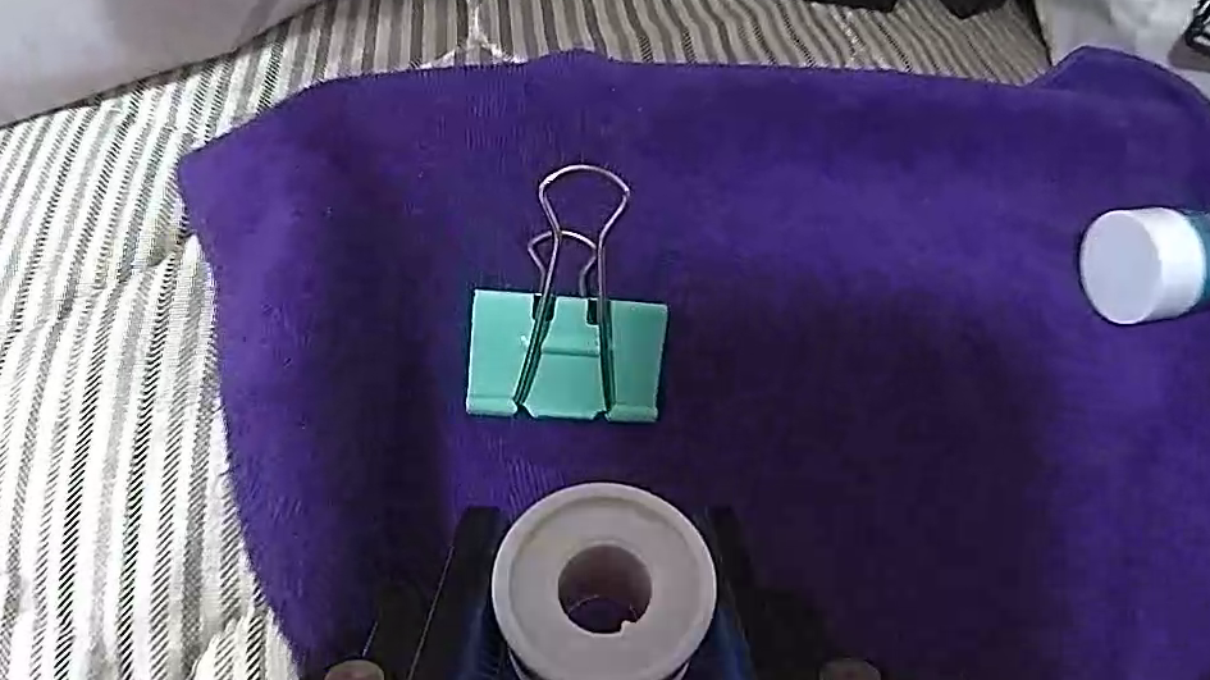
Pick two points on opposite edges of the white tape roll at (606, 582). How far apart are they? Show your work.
Physical size ~ 2.8 cm
Opposite edges: (500, 545), (695, 652)
Apparent size = sqrt((695 - 500)**2 + (652 - 545)**2) = 222 px
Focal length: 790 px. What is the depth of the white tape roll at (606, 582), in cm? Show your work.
Depth = focal length * physical size / apparent size = 790 * 2.8 / 222 = 10.0 cm
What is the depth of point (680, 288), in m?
0.20
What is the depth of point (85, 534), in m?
0.14
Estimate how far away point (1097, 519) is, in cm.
17.3
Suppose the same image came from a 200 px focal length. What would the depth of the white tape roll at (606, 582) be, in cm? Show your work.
Depth = focal length * physical size / apparent size = 200 * 2.8 / 222 = 2.5 cm
